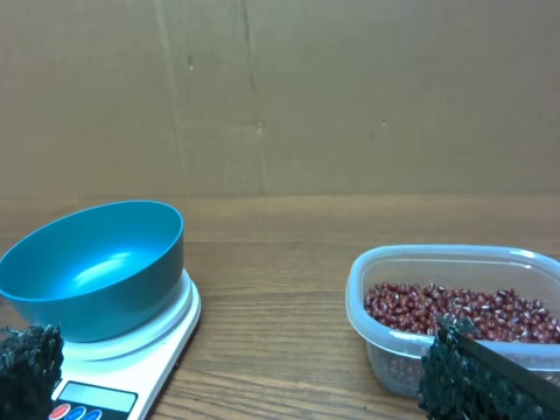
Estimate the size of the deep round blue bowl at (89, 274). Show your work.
Actual size ≈ 13.6 cm
Edge pixels: (15, 306), (182, 239)
Size in the image = √((182 - 15)² + (306 - 239)²) = 180 px
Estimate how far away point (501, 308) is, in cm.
28.6
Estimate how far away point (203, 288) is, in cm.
43.2
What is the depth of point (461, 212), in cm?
51.4
